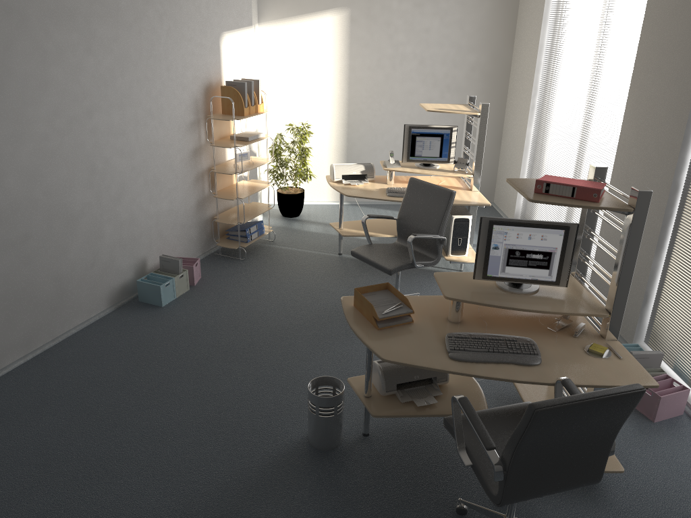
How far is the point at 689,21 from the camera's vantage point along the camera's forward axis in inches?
151

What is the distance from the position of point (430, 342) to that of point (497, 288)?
0.56 metres

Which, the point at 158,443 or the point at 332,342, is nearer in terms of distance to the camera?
the point at 158,443

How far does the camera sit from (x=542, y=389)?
12.5ft

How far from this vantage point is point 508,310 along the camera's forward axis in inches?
138

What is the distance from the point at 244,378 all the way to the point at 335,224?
246 centimetres

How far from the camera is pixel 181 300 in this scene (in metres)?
5.10

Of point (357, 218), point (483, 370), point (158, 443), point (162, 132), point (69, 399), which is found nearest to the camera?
point (483, 370)

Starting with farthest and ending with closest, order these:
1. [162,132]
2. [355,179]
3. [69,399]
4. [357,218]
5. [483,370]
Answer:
[357,218], [355,179], [162,132], [69,399], [483,370]

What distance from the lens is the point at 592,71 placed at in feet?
17.4

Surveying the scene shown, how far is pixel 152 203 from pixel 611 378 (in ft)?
12.7

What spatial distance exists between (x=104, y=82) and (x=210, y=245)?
207 centimetres

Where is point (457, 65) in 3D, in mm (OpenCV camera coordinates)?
(1331, -2304, 7133)

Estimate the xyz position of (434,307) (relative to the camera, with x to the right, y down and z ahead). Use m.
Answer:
(0.52, 0.29, 3.51)

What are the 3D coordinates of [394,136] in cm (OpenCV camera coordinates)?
(61, -152, 742)

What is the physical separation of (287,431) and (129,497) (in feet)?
3.06

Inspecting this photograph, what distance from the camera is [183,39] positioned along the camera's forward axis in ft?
16.9

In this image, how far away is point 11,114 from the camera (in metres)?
3.78

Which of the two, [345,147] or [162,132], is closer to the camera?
[162,132]

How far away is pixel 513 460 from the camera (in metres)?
2.32

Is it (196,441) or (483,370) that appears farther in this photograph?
(196,441)

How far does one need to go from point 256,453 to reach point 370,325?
985mm

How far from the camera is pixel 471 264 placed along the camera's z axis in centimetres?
599
